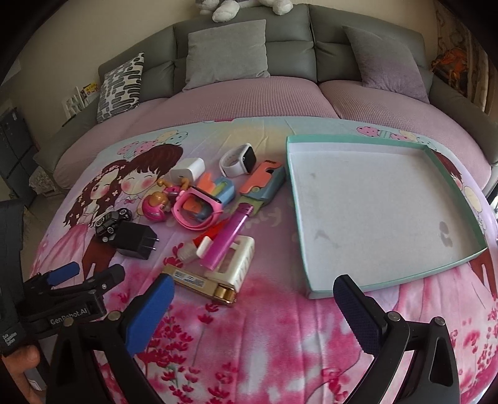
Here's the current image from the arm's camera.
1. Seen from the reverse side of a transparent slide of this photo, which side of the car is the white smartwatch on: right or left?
left
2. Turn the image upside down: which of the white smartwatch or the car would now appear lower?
the white smartwatch
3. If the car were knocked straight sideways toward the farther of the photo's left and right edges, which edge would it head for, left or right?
right
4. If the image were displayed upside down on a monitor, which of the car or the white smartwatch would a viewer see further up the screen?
the car
